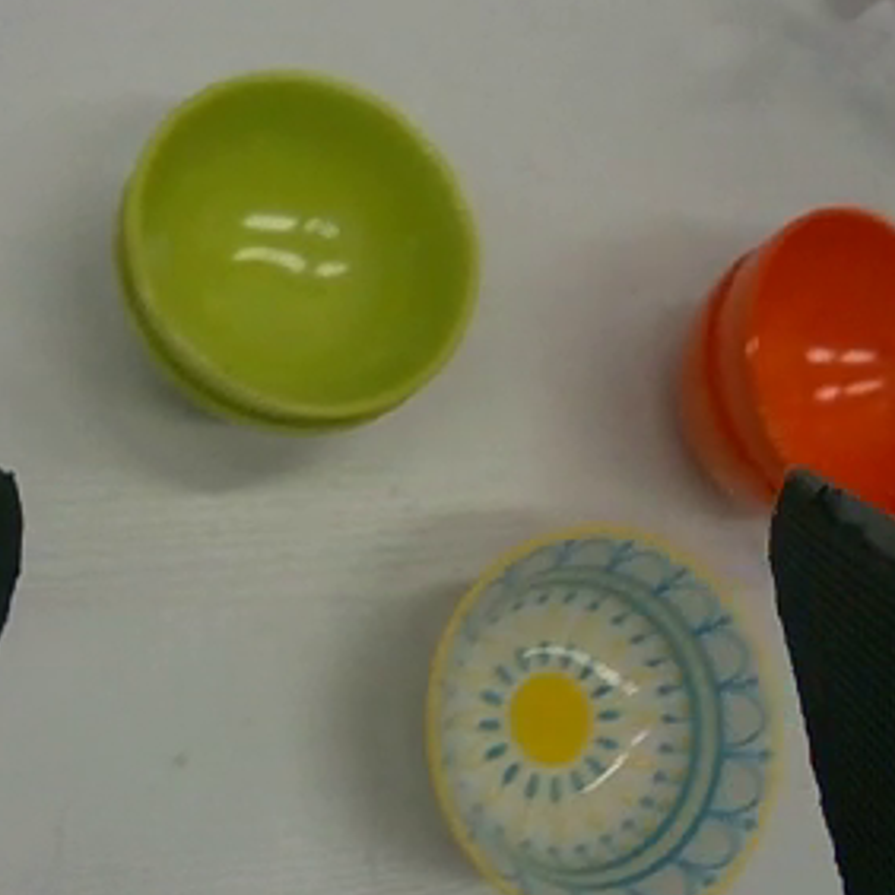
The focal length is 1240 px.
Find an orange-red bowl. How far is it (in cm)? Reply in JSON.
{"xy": [842, 366], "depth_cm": 47.1}
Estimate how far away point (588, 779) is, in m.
0.42
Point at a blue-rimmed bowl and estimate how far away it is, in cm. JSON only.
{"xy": [604, 728], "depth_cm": 42.9}
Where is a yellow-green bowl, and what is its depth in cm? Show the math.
Position in the image: (296, 242)
Edges: (119, 249), (477, 249)
Size in the image = 477 - 119 = 358 px
Physical size ≈ 11.3 cm
Distance from the camera = focal length * physical size / size in the image = 1240 * 11.3 / 358 = 39.1 cm
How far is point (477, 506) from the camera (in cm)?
44.2
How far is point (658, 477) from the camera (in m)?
0.47
